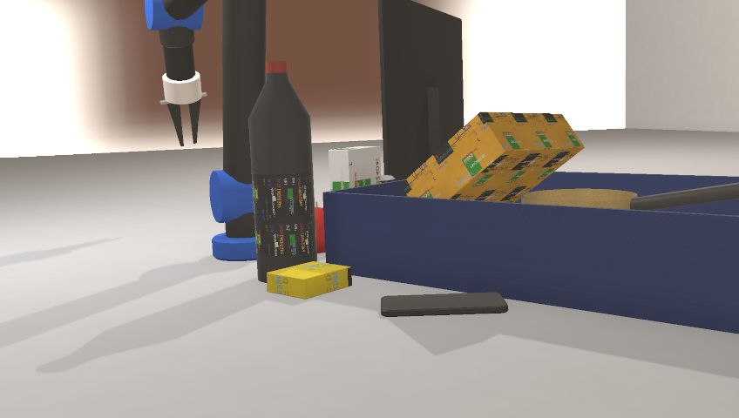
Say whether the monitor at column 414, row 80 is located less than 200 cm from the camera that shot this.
yes

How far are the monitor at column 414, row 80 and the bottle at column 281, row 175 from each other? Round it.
roughly 61 cm

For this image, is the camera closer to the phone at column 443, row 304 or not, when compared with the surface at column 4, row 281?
yes

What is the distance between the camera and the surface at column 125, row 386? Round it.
roughly 69 cm

